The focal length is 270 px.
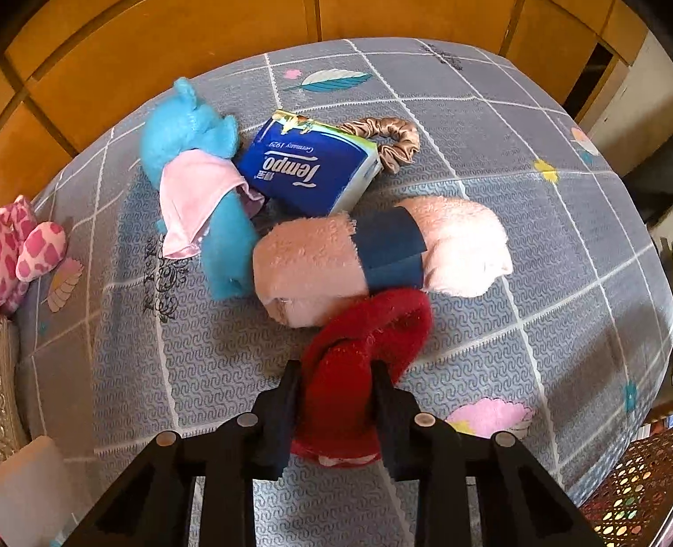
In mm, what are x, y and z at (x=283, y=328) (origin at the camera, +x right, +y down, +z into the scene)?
(-28, 28, 138)

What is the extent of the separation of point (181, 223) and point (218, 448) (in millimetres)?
120

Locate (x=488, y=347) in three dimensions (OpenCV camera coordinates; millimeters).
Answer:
(85, 40, 130)

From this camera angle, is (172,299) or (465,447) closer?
(465,447)

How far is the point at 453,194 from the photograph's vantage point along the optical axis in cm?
16.6

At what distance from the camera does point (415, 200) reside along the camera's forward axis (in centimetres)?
12.6

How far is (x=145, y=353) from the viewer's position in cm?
13.2

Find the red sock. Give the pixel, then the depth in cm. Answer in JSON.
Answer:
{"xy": [363, 362], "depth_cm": 9.5}

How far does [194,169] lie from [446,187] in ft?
0.516

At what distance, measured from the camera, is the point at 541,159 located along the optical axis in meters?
0.184

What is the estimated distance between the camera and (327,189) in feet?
0.435

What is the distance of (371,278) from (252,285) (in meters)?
0.056

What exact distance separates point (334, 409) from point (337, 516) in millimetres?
77

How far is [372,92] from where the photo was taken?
21.0cm

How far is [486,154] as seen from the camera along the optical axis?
182mm

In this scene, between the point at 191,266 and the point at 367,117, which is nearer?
the point at 191,266

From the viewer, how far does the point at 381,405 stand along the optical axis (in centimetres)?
8.0

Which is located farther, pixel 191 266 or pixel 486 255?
pixel 191 266
